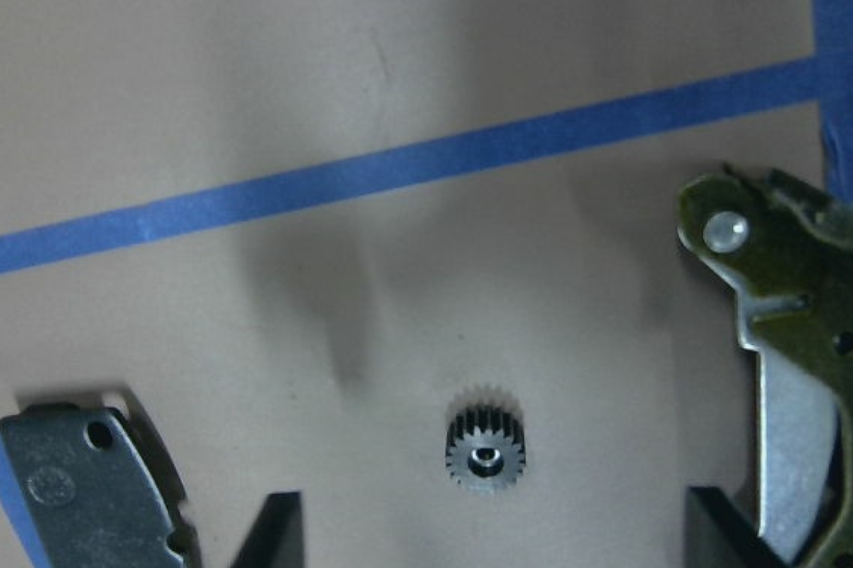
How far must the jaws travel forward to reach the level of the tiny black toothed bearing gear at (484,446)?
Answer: approx. 1.0in
